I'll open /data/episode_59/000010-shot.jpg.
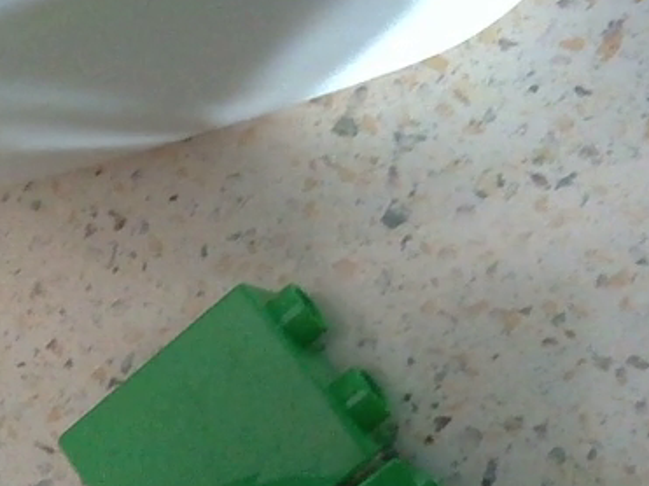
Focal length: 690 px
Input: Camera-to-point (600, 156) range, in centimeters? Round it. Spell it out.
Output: Eleven centimetres
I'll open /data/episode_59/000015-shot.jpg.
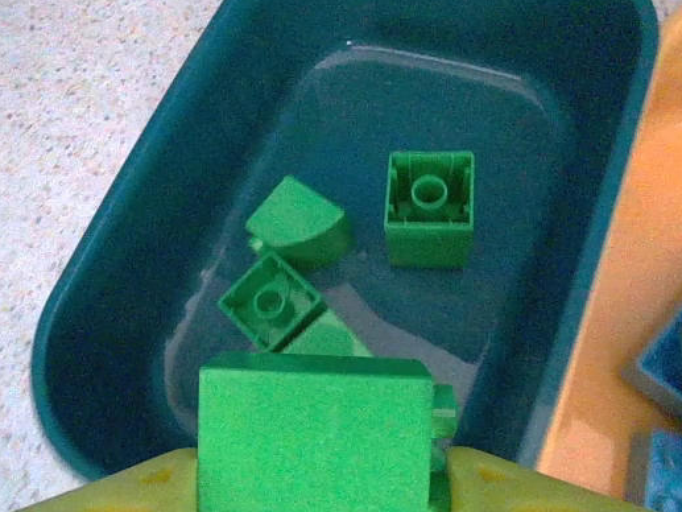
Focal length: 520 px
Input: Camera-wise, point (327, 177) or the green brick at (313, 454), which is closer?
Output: The green brick at (313, 454)
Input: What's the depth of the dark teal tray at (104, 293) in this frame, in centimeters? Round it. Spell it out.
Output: Nineteen centimetres
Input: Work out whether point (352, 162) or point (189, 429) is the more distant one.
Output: Point (352, 162)
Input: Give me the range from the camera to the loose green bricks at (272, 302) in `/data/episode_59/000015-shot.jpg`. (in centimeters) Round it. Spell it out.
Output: Twenty-one centimetres
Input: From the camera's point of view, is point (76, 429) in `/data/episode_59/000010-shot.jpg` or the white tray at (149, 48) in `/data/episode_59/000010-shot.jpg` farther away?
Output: Point (76, 429) in `/data/episode_59/000010-shot.jpg`
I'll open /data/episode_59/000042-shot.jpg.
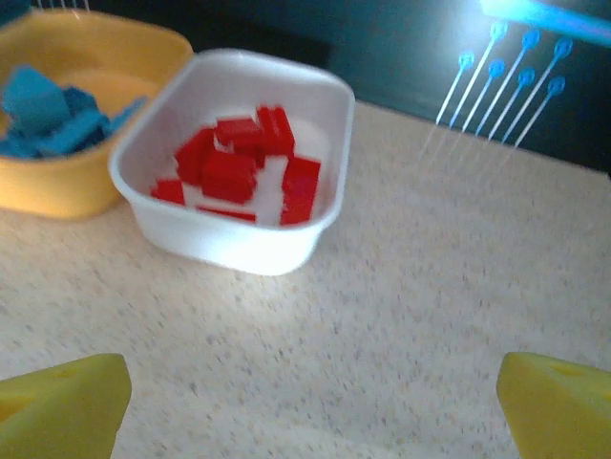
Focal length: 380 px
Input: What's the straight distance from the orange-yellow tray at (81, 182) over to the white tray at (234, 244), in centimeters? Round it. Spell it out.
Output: Twelve centimetres
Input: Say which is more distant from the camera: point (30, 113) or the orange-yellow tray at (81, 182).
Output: Point (30, 113)
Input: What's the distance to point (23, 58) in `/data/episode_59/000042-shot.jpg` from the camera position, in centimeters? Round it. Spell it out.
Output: Thirty-six centimetres
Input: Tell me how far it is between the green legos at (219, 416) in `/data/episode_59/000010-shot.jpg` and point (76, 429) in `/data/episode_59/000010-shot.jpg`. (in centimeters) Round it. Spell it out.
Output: Two centimetres
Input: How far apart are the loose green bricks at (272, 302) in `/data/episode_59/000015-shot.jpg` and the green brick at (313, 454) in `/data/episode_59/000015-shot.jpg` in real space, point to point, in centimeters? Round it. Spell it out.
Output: Fourteen centimetres
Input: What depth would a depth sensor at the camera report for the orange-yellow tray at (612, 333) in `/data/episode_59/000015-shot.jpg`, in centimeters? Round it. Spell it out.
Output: Twenty-one centimetres
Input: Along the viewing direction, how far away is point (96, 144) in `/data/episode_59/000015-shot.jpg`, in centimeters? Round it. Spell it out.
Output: Twenty-eight centimetres
